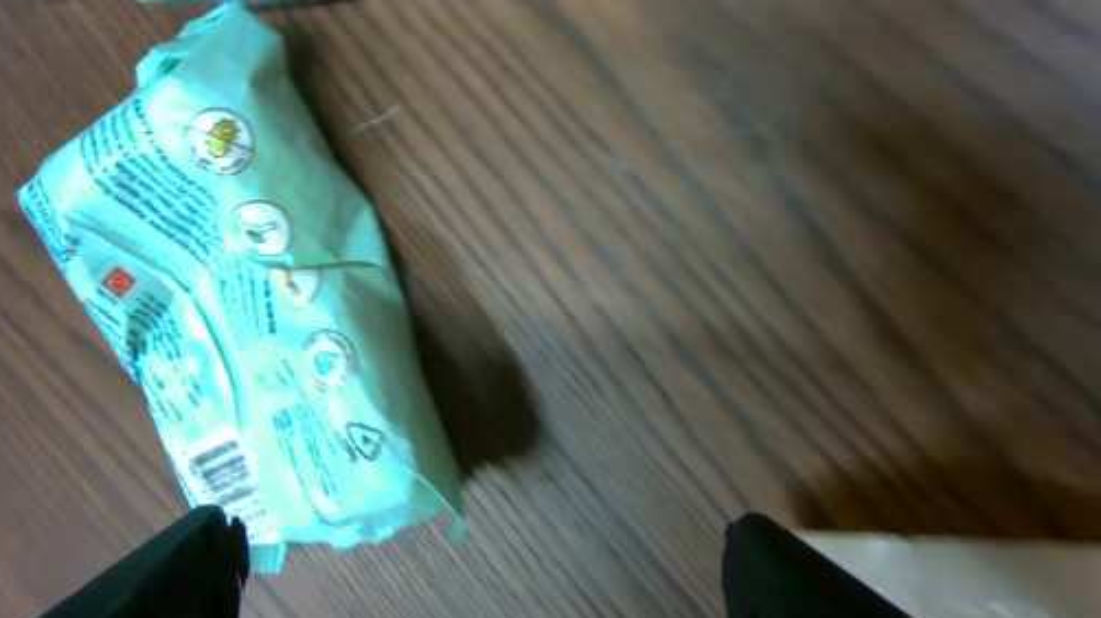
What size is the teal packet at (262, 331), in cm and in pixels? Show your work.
Real span: about 10.4 cm
Opposite edges: (134, 92), (375, 540)
Apparent span = sqrt((375 - 134)^2 + (540 - 92)^2) = 509 px
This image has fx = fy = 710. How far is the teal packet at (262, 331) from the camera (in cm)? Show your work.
Distance = focal length * real span / apparent span = 710 * 10.4 / 509 = 14.5 cm
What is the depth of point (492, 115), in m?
0.145
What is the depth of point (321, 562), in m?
0.188
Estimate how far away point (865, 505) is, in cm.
12.7
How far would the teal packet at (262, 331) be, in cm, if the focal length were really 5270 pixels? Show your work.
Distance = focal length * real span / apparent span = 5270 * 10.4 / 509 = 107.7 cm
